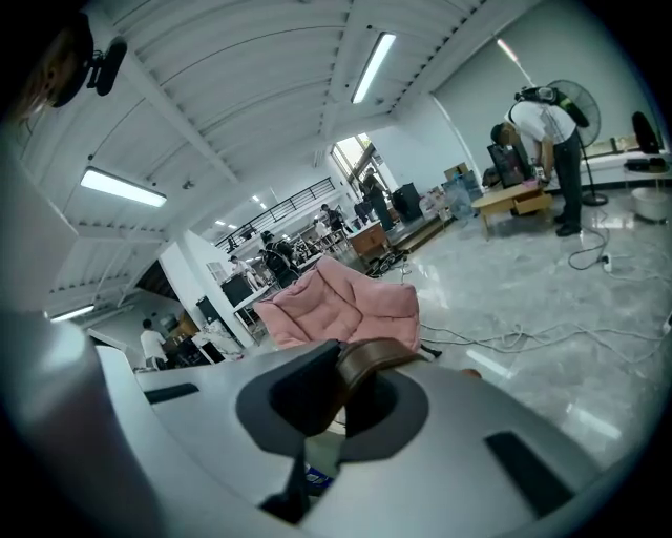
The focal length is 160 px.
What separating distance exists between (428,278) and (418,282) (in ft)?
0.410

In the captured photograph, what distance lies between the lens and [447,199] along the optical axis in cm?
256.4

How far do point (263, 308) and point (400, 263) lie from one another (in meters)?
2.163

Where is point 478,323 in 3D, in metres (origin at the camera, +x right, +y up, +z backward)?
(0.944, -0.387, -0.823)

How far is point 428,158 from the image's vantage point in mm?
2854

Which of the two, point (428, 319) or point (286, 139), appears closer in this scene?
point (428, 319)

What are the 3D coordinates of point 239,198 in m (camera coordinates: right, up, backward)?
(-2.717, 1.877, -3.822)

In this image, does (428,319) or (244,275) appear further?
(244,275)

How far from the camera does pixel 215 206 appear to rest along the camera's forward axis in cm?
237.0

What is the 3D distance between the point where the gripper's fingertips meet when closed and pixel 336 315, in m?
0.908

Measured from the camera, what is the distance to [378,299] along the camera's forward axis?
81.3 cm

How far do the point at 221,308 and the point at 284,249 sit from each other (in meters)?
1.752

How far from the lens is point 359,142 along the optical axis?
14.639 feet

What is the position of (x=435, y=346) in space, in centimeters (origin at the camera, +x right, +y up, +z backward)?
(65.7, -54.4, -90.1)

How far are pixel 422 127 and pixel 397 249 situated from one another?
2752mm

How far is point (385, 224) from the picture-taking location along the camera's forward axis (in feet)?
12.177

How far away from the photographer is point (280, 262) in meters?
2.101

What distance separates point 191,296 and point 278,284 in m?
2.486

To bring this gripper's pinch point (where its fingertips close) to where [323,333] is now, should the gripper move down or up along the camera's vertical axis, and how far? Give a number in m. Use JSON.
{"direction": "down", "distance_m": 0.351}

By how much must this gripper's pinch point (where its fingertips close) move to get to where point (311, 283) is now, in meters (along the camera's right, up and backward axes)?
(-0.167, -0.065, -0.934)

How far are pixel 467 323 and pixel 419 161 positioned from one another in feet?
12.303

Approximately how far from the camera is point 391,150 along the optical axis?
11.637ft

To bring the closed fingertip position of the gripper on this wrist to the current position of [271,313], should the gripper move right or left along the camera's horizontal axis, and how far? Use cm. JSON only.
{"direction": "left", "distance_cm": 37.2}

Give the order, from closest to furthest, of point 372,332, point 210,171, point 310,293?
point 372,332 → point 310,293 → point 210,171

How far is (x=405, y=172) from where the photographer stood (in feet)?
11.838

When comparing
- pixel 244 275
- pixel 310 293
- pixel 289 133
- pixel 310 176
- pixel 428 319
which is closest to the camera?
pixel 310 293

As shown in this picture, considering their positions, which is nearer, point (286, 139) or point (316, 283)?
point (316, 283)
